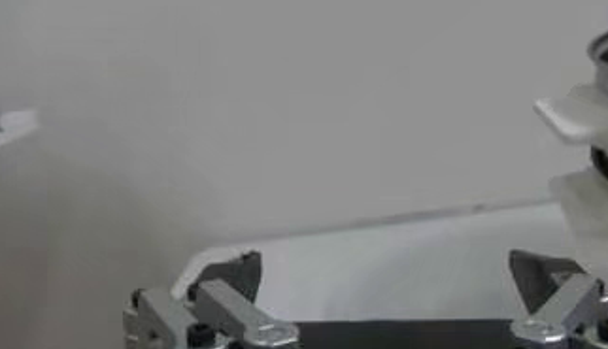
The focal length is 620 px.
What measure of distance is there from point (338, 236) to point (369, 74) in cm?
18.8

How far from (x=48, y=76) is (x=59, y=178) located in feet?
0.416

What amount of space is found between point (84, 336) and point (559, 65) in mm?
690

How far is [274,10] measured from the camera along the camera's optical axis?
677 mm

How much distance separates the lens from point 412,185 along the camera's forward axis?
0.722 metres

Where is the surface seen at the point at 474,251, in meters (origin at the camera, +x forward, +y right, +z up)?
(0.628, 0.174, -0.078)

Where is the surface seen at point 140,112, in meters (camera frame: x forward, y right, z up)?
(0.743, -0.190, 0.074)

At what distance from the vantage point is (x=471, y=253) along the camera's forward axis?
24.62 inches

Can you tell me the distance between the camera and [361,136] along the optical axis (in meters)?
0.711

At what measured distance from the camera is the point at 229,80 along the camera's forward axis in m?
0.713

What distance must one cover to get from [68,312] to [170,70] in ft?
1.181

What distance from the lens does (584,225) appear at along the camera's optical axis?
358 millimetres

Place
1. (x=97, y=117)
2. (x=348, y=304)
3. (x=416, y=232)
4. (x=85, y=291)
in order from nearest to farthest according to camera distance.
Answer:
(x=348, y=304), (x=416, y=232), (x=97, y=117), (x=85, y=291)

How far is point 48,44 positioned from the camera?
732 mm

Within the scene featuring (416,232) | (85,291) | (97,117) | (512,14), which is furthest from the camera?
(85,291)

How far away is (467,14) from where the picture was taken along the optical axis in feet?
2.114

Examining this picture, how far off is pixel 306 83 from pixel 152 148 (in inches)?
8.06

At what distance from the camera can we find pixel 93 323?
85.4 centimetres

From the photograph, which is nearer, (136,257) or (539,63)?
(539,63)

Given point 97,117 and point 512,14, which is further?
point 97,117

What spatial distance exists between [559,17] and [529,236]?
0.234 metres

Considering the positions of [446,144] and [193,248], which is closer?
[446,144]

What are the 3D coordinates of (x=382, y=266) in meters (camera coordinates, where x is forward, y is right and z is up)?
(0.636, 0.081, -0.093)
